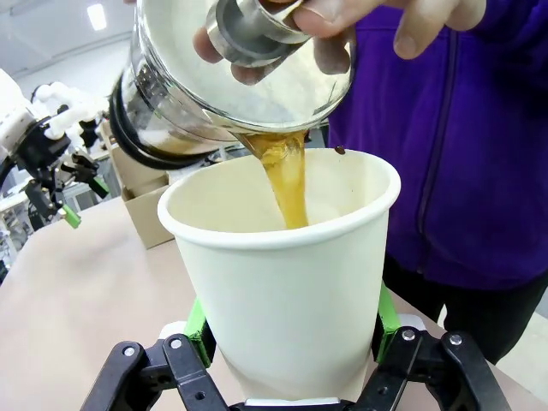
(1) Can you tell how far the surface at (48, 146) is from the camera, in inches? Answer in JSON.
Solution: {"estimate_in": 15}
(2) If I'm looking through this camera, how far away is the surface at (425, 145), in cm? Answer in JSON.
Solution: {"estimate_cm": 26}
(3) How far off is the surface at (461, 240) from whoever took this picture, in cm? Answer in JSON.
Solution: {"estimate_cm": 28}
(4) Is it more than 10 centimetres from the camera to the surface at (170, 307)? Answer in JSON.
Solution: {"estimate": true}
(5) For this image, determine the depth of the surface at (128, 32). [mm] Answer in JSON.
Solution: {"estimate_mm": 4818}
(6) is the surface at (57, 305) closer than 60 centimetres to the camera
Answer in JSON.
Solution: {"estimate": true}
